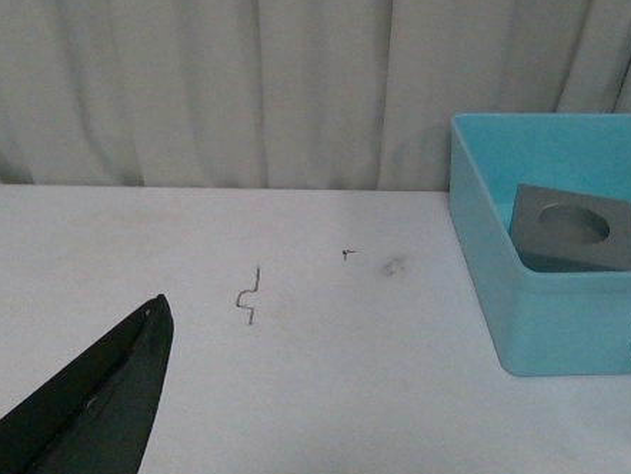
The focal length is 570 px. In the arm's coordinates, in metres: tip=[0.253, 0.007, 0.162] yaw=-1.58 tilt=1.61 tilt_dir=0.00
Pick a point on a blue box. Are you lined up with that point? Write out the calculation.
Blue box: at (558, 324)
Where the gripper would land, going straight down: below the picture
Offset right in the picture ≈ 0.142 m
Offset up in the picture ≈ 0.211 m
Picture right, in the arm's axes = (cos(yaw), sin(yaw)) = (cos(-1.58), sin(-1.58)) = (-0.009, -1.000)
Picture up, in the arm's axes = (-sin(yaw), cos(yaw)) = (1.000, -0.009)
Move = offset right × picture right + offset up × picture up = 0.142 × (-0.009, -1.000) + 0.211 × (1.000, -0.009) = (0.210, -0.144) m
Goal = tip + move = (0.253, 0.007) + (0.210, -0.144) = (0.463, -0.137) m
Length of the move = √(0.210² + (-0.144)²) = 0.255 m
Lined up (within 0.02 m)? 0.255 ≥ 0.02, so no
